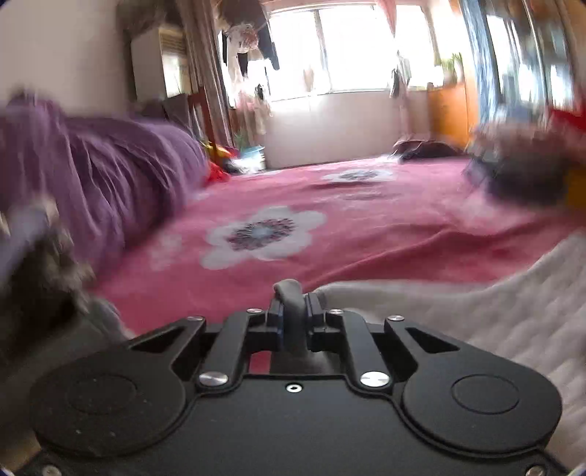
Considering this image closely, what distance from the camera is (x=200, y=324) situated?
0.287 ft

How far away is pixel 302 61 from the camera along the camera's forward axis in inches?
109.36

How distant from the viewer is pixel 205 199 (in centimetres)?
72.9

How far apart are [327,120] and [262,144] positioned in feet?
2.729

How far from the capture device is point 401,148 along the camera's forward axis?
1.033 m

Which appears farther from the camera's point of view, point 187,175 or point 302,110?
point 302,110

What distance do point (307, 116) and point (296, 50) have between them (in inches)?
34.32

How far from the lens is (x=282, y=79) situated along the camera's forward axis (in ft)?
9.427

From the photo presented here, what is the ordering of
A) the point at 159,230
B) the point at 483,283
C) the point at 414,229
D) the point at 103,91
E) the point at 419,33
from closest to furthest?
1. the point at 483,283
2. the point at 414,229
3. the point at 159,230
4. the point at 103,91
5. the point at 419,33

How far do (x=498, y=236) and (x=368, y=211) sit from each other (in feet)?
0.737

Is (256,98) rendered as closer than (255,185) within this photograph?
No

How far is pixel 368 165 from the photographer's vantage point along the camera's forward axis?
2.571ft

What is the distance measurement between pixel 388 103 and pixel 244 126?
1750mm

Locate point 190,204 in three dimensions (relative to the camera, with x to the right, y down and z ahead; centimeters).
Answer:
(-28.6, -8.9, 71.0)

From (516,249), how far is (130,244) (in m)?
0.657

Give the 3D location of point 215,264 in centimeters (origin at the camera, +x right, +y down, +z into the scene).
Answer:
(-11.3, 4.0, 37.8)

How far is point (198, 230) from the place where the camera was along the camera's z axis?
1.700 feet

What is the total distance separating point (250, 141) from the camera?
2.984 metres

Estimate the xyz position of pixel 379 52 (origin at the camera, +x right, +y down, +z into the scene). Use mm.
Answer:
(1026, -2225, 2639)

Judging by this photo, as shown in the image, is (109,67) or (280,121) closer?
(109,67)

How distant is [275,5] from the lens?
2442 millimetres

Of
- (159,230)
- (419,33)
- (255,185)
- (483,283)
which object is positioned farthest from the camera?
(419,33)

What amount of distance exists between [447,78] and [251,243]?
9.385ft
